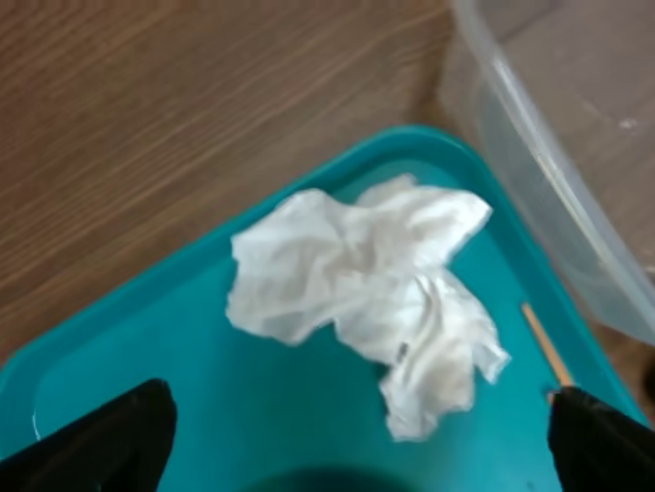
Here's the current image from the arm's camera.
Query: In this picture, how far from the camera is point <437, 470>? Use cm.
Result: 24.1 cm
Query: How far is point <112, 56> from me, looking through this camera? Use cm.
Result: 26.4 cm
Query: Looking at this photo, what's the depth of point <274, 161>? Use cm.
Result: 25.4 cm
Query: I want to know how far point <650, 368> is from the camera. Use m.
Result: 0.235 m
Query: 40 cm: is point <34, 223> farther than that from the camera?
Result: no
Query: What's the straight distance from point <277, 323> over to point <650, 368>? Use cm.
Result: 21.1 cm
